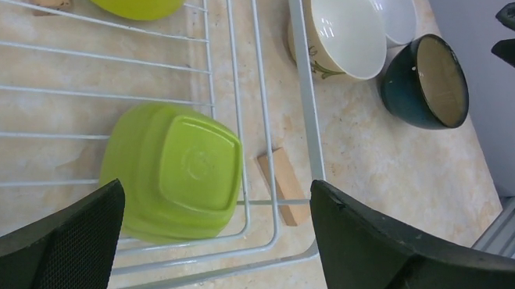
Moving sideways, through which edge could the green bowl at x=173, y=151 leave the frame only after the longer trip: left or right? Format: JSON
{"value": "right"}
Want the green bowl at x=173, y=151 closer to the image centre? Push it from which side, right or left? Format: JSON
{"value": "left"}
